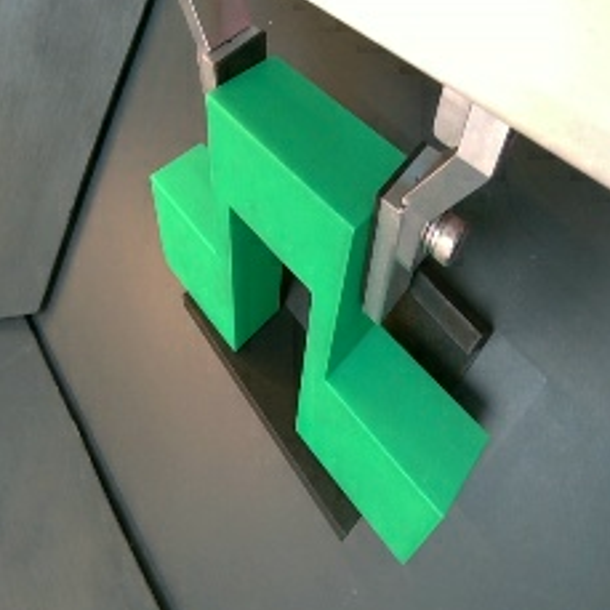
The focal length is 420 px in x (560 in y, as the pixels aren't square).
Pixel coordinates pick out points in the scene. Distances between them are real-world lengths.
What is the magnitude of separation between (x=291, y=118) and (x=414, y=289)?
0.061 m

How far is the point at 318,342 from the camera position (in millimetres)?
145

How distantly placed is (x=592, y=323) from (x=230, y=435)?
18.4 centimetres

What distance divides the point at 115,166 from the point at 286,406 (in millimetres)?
204

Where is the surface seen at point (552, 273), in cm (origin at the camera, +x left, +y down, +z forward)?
(-9.9, -1.0, 17.0)

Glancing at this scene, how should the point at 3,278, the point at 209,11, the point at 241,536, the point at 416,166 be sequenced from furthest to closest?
the point at 3,278 > the point at 241,536 > the point at 209,11 > the point at 416,166

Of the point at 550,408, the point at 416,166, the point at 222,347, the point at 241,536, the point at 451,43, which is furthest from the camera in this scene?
the point at 241,536

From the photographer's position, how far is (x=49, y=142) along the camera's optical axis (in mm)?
297

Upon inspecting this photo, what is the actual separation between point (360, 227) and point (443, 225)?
0.068 ft

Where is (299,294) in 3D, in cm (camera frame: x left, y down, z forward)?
(0.3, -0.4, 21.7)

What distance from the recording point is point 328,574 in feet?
0.708

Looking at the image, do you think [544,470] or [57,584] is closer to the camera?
[544,470]

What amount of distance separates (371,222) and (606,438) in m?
0.120

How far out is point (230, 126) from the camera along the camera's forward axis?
13.2cm

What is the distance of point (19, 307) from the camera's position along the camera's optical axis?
334 mm

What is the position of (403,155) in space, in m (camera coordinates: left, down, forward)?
(-0.029, -0.034, 0.126)

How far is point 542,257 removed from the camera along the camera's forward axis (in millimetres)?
172

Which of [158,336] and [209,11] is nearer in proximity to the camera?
[209,11]

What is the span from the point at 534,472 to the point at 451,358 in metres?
0.047

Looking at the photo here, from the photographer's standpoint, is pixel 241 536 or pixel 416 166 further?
pixel 241 536

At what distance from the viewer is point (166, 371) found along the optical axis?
0.901 ft

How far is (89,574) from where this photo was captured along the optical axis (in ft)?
0.888

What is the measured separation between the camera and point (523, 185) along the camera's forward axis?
0.175 metres
